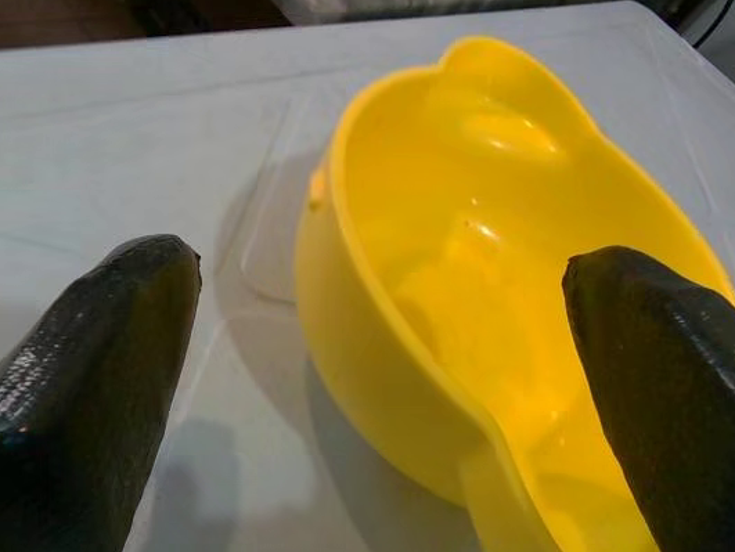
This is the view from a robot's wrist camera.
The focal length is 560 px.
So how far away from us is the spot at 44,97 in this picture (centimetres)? 15.2 cm
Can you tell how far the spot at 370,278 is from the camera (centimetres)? 9.1 cm
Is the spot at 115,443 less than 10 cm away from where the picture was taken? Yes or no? yes
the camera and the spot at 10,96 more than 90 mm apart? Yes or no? yes
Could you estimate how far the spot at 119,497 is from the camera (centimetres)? 6.9 cm
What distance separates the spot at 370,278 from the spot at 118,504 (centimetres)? 4.7 cm
